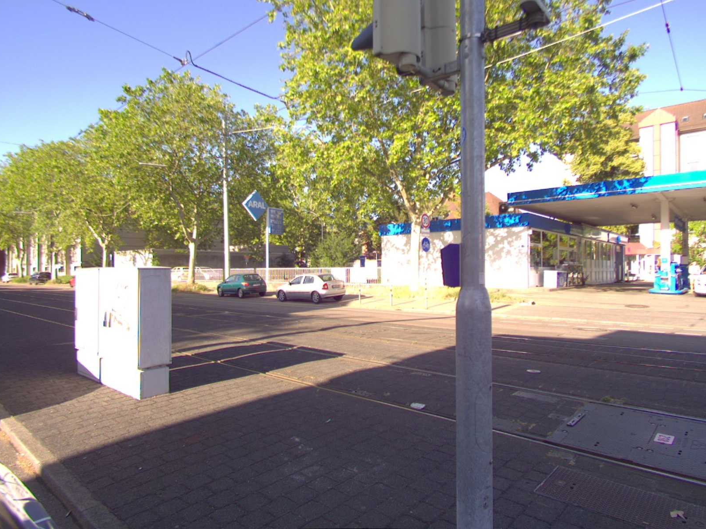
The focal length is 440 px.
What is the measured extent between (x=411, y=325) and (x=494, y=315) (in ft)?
18.6

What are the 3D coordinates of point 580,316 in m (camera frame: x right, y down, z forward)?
(7.31, 1.63, 14.15)

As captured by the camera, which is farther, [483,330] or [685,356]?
[483,330]

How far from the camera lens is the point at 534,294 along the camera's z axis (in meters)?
21.0

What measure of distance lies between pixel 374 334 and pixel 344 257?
78.7 ft

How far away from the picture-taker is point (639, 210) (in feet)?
83.7

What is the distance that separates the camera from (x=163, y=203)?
35.7 meters

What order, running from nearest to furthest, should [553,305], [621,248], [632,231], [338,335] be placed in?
[338,335] → [553,305] → [621,248] → [632,231]

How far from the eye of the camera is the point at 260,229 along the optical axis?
53.0 meters

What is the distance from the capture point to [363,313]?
609 inches

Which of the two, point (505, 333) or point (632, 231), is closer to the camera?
point (505, 333)

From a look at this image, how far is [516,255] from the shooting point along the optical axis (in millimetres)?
23042

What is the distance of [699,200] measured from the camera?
22064 millimetres

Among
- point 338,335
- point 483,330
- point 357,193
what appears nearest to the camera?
point 338,335

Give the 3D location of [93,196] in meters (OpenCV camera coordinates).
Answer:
(-22.28, -5.69, 37.97)

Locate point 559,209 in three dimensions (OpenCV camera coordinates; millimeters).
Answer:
(11722, -3025, 24860)

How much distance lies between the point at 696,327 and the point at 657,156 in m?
47.2

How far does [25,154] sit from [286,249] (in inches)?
1285

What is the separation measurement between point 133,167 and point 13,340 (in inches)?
865

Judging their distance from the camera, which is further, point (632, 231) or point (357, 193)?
point (632, 231)

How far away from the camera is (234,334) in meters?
9.41

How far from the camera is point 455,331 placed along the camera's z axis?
32.1 ft

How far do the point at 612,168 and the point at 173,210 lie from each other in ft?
157
